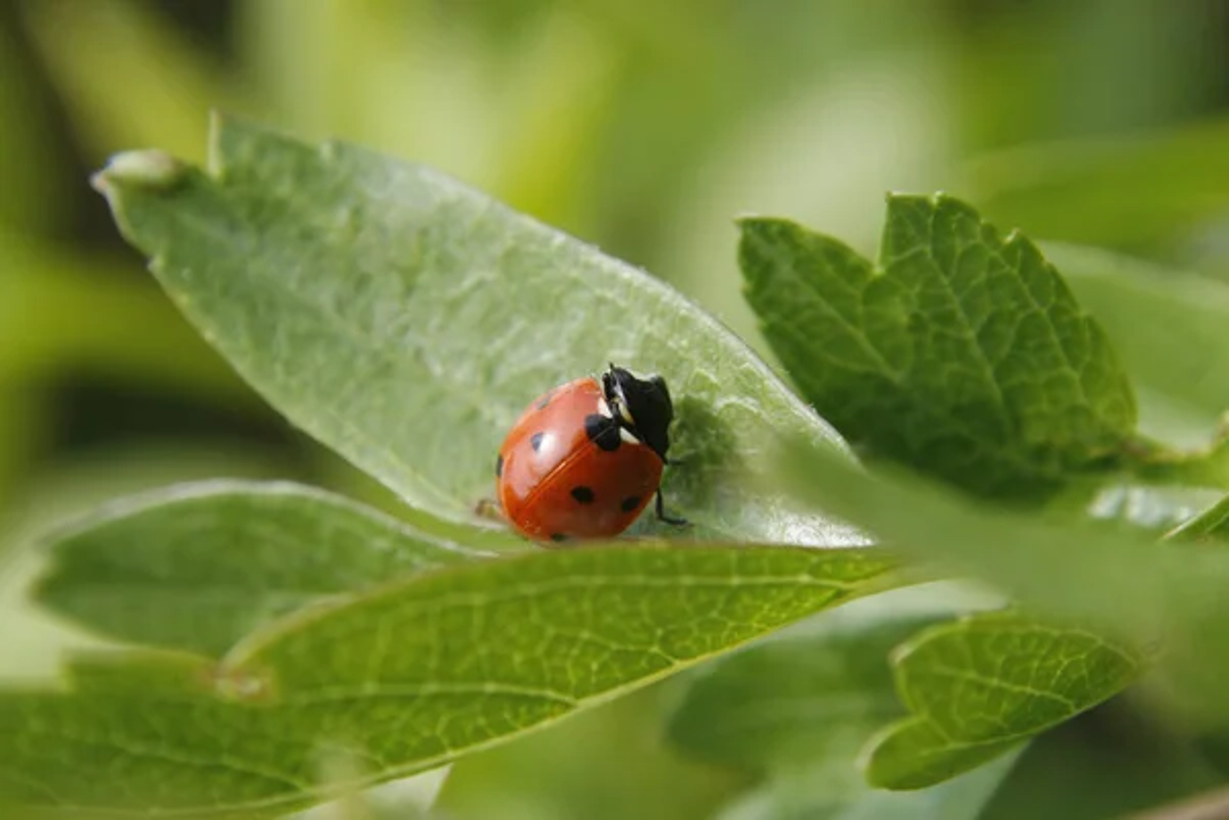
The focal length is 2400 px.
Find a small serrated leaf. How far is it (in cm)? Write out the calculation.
Pixel: (224, 560)
Edge pixels: (39, 581), (515, 540)
Size in pixels = √((515 - 39)² + (581 - 540)²) = 478 px
True size ≈ 1.5 cm
Depth = focal length · true size / size in pixels = 2400 · 1.5 / 478 = 7.5 cm
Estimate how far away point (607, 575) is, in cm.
6.9
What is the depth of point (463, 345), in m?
0.084
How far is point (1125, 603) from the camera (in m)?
0.061
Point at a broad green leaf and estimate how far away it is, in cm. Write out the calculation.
Pixel: (441, 324)
Edge pixels: (97, 183), (853, 534)
Size in pixels = √((853 - 97)² + (534 - 183)²) = 834 px
True size ≈ 2.9 cm
Depth = focal length · true size / size in pixels = 2400 · 2.9 / 834 = 8.3 cm
